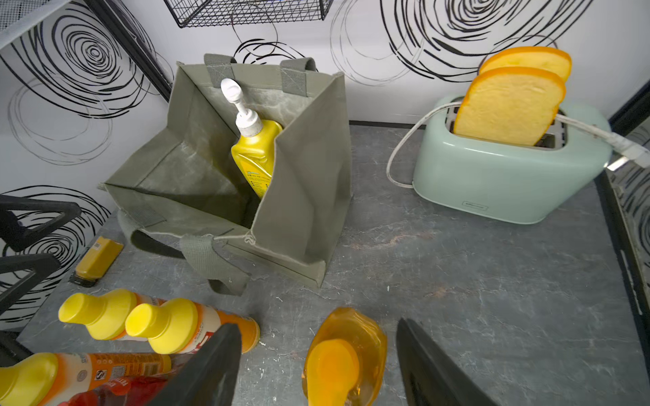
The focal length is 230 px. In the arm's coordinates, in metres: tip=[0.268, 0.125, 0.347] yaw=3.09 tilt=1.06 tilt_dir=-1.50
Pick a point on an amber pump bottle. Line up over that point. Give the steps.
Amber pump bottle: at (346, 348)
Where the gripper would land: (341, 344)
Gap right in the picture ≈ 0.004 m
Gap up in the picture ≈ -0.002 m
Picture right, in the arm's axes = (cos(yaw), sin(yaw)) = (cos(3.09), sin(3.09)) = (-0.999, 0.052)
Picture up, in the arm's axes = (-sin(yaw), cos(yaw)) = (-0.052, -0.999)
Move = gap right * picture right + gap up * picture up = 0.004 * (-0.999, 0.052) + (-0.002) * (-0.052, -0.999) = (-0.004, 0.002) m
Target = tip + move = (0.268, 0.125) + (-0.004, 0.002) = (0.264, 0.127) m
Length of the move = sqrt((-0.004)^2 + 0.002^2) = 0.004 m
Lined up already (within 0.02 m)? 0.004 < 0.02, so yes
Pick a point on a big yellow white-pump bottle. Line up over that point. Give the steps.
Big yellow white-pump bottle: at (255, 154)
Where the gripper would land: (341, 344)
Gap right in the picture ≈ -0.126 m
Gap up in the picture ≈ 0.235 m
Picture right, in the arm's axes = (cos(yaw), sin(yaw)) = (cos(3.09), sin(3.09)) = (-0.999, 0.052)
Picture up, in the arm's axes = (-sin(yaw), cos(yaw)) = (-0.052, -0.999)
Move = gap right * picture right + gap up * picture up = -0.126 * (-0.999, 0.052) + 0.235 * (-0.052, -0.999) = (0.114, -0.241) m
Target = tip + move = (0.268, 0.125) + (0.114, -0.241) = (0.382, -0.116) m
Length of the move = sqrt(0.114^2 + (-0.241)^2) = 0.267 m
Lined up already (within 0.02 m)? 0.267 >= 0.02, so no
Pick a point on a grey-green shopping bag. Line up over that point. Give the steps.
Grey-green shopping bag: at (302, 197)
Where the gripper would land: (341, 344)
Gap right in the picture ≈ -0.054 m
Gap up in the picture ≈ 0.164 m
Picture right, in the arm's axes = (cos(yaw), sin(yaw)) = (cos(3.09), sin(3.09)) = (-0.999, 0.052)
Picture up, in the arm's axes = (-sin(yaw), cos(yaw)) = (-0.052, -0.999)
Move = gap right * picture right + gap up * picture up = -0.054 * (-0.999, 0.052) + 0.164 * (-0.052, -0.999) = (0.045, -0.167) m
Target = tip + move = (0.268, 0.125) + (0.045, -0.167) = (0.313, -0.042) m
Length of the move = sqrt(0.045^2 + (-0.167)^2) = 0.173 m
Lined up already (within 0.02 m)? 0.173 >= 0.02, so no
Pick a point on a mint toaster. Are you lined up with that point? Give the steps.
Mint toaster: at (506, 182)
Where the gripper would land: (341, 344)
Gap right in the picture ≈ 0.245 m
Gap up in the picture ≈ 0.207 m
Picture right, in the arm's axes = (cos(yaw), sin(yaw)) = (cos(3.09), sin(3.09)) = (-0.999, 0.052)
Picture up, in the arm's axes = (-sin(yaw), cos(yaw)) = (-0.052, -0.999)
Move = gap right * picture right + gap up * picture up = 0.245 * (-0.999, 0.052) + 0.207 * (-0.052, -0.999) = (-0.256, -0.194) m
Target = tip + move = (0.268, 0.125) + (-0.256, -0.194) = (0.012, -0.069) m
Length of the move = sqrt((-0.256)^2 + (-0.194)^2) = 0.321 m
Lined up (within 0.02 m)? 0.321 >= 0.02, so no
